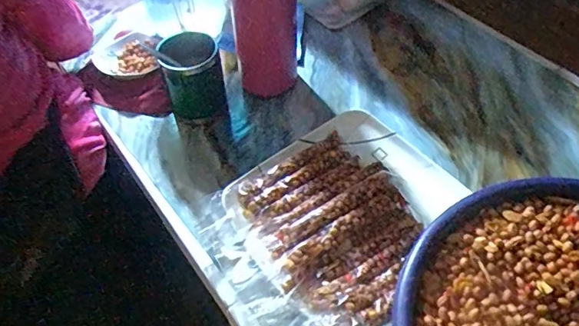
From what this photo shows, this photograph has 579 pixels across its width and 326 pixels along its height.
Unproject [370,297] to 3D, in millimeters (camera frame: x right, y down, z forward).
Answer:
(86, 143, 506)

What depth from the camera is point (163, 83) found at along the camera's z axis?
720 mm

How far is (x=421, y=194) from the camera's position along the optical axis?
60.8 cm

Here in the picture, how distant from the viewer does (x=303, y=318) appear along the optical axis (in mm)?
481

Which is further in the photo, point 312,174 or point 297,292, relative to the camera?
point 312,174

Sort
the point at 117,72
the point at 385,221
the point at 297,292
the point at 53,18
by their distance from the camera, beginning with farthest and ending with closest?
1. the point at 117,72
2. the point at 53,18
3. the point at 385,221
4. the point at 297,292

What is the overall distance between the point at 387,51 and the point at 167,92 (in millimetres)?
356

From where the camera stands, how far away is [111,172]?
687 mm

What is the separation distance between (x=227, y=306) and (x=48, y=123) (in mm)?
336

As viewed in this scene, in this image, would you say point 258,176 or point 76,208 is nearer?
point 258,176

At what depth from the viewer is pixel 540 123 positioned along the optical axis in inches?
25.93

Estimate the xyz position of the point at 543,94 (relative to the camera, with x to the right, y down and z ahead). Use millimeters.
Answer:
(365, -99, 682)

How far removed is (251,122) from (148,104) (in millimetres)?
162

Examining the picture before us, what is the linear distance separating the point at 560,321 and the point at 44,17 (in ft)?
2.349

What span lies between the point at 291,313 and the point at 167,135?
338 mm

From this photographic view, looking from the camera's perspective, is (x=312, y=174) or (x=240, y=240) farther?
(x=312, y=174)

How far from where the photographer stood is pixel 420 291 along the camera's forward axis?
0.439 meters

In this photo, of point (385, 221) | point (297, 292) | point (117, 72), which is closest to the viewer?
point (297, 292)

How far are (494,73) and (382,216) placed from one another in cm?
32.0

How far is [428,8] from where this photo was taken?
2.610 feet

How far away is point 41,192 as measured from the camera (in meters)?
0.657

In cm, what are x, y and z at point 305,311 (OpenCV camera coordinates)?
(1.6, 15.2, 48.5)

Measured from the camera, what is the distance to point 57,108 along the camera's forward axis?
2.048 feet
